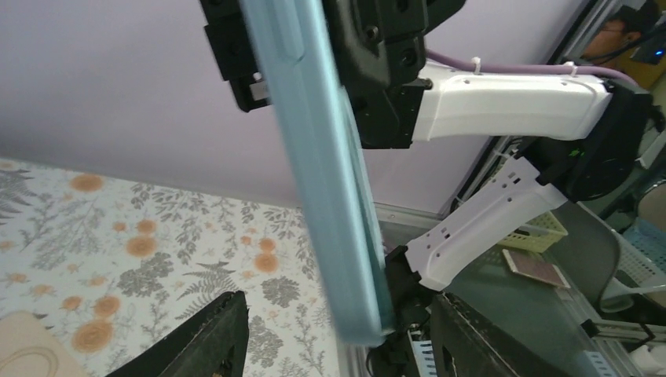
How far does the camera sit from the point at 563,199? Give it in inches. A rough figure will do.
14 in.
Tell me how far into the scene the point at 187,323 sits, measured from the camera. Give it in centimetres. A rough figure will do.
7 cm.
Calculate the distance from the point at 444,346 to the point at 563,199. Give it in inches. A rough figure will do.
14 in.
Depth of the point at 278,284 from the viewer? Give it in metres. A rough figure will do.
0.56 m.
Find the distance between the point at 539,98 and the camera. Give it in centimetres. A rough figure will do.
29 cm.
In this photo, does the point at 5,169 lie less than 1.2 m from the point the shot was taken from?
Yep.
